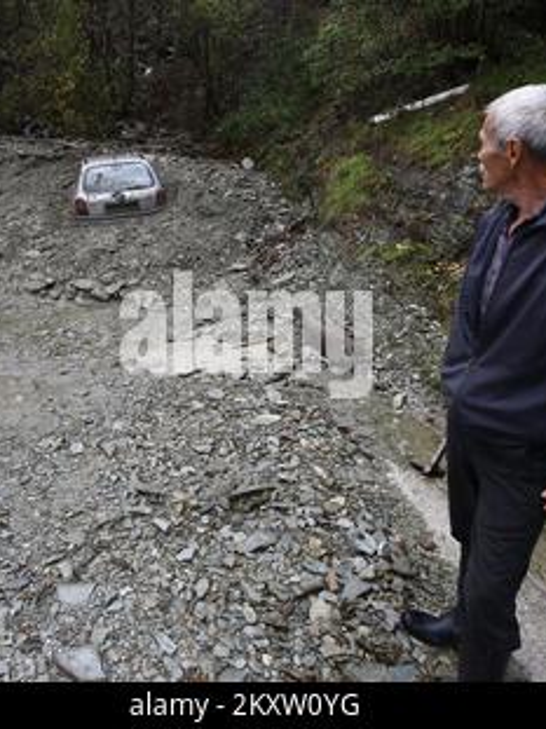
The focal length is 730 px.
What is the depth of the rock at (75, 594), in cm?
389.8
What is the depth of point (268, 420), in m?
5.61
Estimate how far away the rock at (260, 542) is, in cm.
419.1
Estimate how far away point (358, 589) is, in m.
3.88
